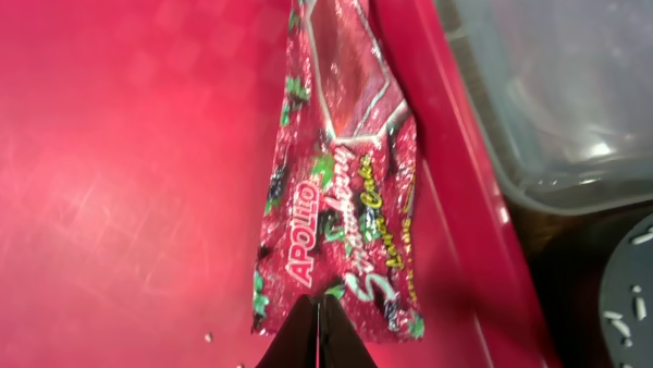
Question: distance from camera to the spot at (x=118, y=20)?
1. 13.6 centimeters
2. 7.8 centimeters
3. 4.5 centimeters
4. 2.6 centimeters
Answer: 1. 13.6 centimeters

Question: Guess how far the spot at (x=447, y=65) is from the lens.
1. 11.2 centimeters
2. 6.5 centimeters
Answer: 1. 11.2 centimeters

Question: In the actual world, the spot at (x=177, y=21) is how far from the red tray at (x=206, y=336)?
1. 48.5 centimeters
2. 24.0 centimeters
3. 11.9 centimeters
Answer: 3. 11.9 centimeters

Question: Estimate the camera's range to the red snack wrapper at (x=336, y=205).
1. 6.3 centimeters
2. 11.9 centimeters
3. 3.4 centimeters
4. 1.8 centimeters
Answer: 2. 11.9 centimeters

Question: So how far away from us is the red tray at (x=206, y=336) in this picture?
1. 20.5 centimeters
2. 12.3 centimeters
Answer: 2. 12.3 centimeters

